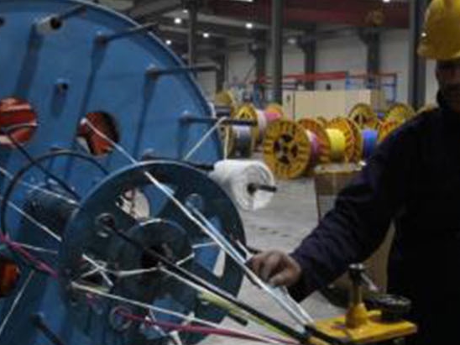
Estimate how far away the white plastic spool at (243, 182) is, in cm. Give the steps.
Opposite edges: (209, 176), (274, 176)
Actual size ≈ 17.3 cm
Size in the image = 274 − 209 = 65 px
Focal length ≈ 720 px
Distance from the camera = focal length × actual size / size in the image = 720 × 17.3 / 65 = 191.6 cm
